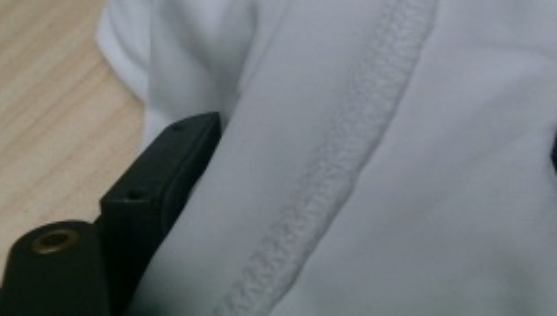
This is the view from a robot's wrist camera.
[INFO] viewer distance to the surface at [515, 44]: 80mm
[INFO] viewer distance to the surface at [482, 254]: 71mm
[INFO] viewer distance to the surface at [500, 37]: 79mm
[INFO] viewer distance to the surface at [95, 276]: 64mm
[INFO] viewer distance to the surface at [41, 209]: 123mm
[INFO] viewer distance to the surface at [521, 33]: 82mm
